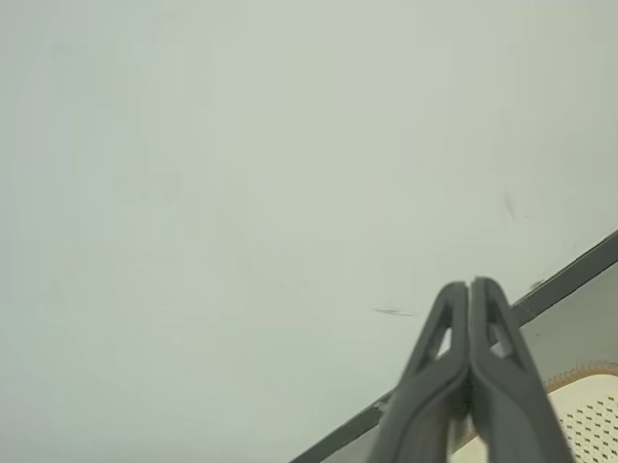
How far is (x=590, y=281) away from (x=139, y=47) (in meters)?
0.608

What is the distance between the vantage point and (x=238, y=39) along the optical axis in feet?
1.783

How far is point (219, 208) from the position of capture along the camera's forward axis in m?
0.684

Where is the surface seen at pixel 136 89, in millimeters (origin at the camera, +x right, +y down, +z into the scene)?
(-166, -143, 589)

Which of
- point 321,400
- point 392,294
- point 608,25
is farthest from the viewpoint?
point 321,400

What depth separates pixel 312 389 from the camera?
2.972ft

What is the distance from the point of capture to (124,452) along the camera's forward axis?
1.072 m

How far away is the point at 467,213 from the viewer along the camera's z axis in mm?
630

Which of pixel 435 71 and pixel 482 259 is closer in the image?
pixel 435 71

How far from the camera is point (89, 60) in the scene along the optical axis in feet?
1.869

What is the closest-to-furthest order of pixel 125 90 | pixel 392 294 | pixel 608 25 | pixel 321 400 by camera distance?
pixel 608 25 < pixel 125 90 < pixel 392 294 < pixel 321 400

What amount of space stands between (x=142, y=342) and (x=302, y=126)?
474mm

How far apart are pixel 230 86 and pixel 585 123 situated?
0.388 m

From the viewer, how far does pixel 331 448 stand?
999 millimetres

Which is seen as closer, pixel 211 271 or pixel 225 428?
pixel 211 271

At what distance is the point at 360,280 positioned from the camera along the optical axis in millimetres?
729

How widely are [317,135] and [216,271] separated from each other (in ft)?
0.865

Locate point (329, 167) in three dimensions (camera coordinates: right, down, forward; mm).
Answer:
(28, -76, 621)

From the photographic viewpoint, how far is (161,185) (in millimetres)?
674

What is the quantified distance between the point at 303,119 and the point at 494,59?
8.40 inches

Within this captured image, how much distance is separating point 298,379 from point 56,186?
0.454 metres

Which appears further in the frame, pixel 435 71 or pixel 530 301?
pixel 530 301

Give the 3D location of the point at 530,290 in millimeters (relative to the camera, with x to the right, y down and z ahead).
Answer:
(325, 84, 699)
